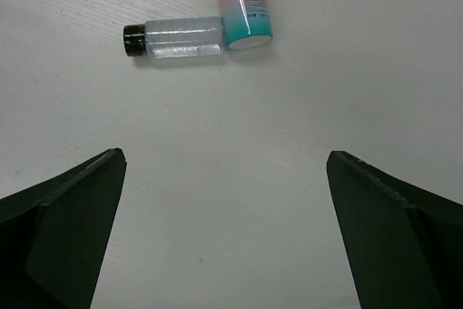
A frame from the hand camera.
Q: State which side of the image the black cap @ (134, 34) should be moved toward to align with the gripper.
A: right
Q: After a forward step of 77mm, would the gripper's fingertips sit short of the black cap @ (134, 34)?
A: yep
